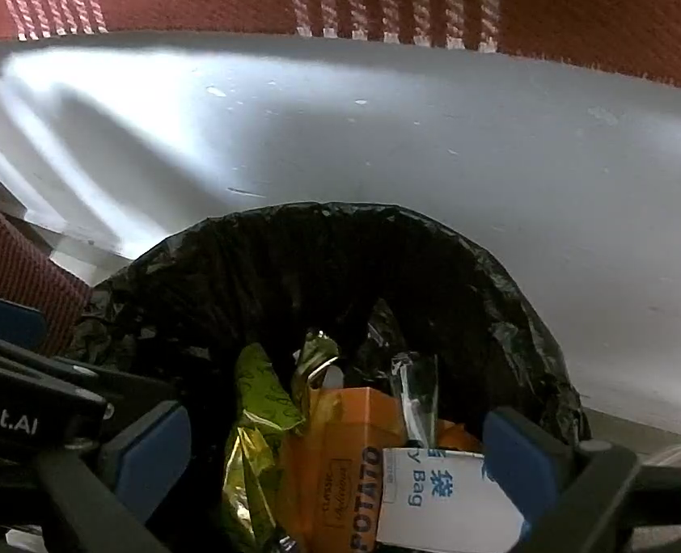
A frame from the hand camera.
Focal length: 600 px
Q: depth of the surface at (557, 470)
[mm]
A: 95 millimetres.
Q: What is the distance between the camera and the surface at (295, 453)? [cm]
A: 37.1 centimetres.
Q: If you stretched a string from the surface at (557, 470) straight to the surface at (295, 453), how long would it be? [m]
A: 0.295 metres.
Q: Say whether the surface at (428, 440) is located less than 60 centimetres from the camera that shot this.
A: Yes.
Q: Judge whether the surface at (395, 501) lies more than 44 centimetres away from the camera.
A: No.
